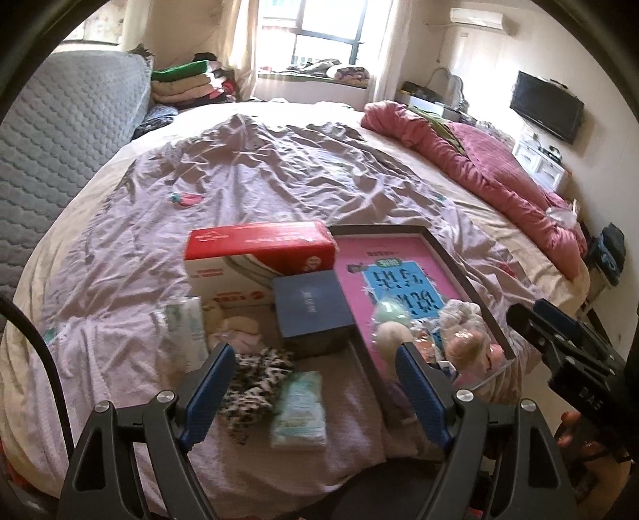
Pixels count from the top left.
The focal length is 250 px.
**depth of the wipes pack located at (300, 410)
Report lengths in mm.**
about 196 mm

**Estimate the true distance between the dark blue box located at (312, 312) and the leopard-print scrunchie located at (256, 382). Report lengths in mm.**
about 87 mm

**Which is at less depth: the pale tube located at (186, 330) or the dark blue box located at (312, 312)?**
the pale tube

**Depth estimate for the small plush located at (240, 334), please. Report lengths in mm.**
about 245 mm

**Where along the depth axis is the leopard-print scrunchie located at (256, 382), counting from the camera in mm?**
about 199 mm

